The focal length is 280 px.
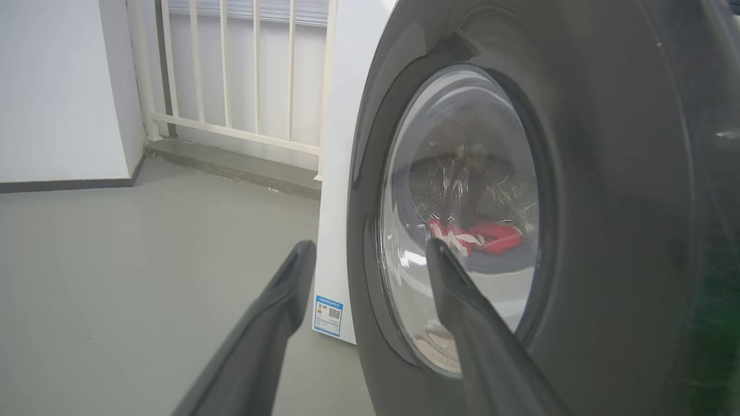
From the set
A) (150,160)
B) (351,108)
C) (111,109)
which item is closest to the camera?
(351,108)

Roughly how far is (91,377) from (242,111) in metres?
1.27

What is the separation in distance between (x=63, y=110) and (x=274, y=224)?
41.21 inches

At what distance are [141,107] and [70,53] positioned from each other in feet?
1.52

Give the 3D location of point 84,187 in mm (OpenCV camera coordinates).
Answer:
(-1366, -176, 1286)

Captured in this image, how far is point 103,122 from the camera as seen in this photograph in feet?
3.97

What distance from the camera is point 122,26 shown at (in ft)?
4.10

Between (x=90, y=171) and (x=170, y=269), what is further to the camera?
(x=90, y=171)

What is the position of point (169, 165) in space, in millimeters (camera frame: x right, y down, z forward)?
(-1216, -354, 1672)

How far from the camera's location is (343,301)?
2.088 ft

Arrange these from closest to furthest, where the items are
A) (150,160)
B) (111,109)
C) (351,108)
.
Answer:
(351,108)
(111,109)
(150,160)

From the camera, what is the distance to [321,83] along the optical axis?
1.30 meters

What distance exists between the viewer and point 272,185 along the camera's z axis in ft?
4.88

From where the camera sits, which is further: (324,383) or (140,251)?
(140,251)

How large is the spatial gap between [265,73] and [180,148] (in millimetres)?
739

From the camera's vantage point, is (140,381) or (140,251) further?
(140,251)

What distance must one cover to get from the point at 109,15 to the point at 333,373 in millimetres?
1687

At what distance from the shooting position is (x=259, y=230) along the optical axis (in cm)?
116.5

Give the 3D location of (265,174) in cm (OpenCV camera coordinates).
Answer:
(-55.0, -26.1, 148.3)

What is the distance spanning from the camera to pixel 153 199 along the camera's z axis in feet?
4.24

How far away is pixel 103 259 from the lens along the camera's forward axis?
0.87 metres

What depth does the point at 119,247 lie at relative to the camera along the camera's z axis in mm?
935

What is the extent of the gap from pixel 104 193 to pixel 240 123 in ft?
2.34
